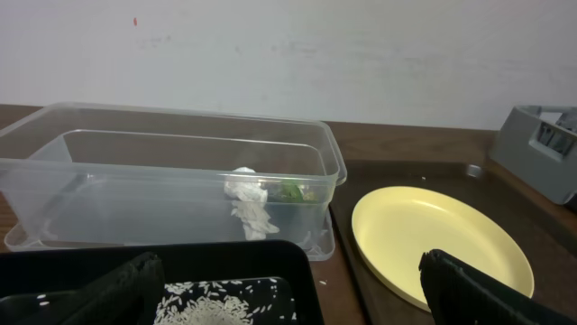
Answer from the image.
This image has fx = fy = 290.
<question>Give the distance from the end effector fingertips to the plate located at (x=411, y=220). Answer in mm. No need to be exact. Digits only.</question>
<answer>313</answer>
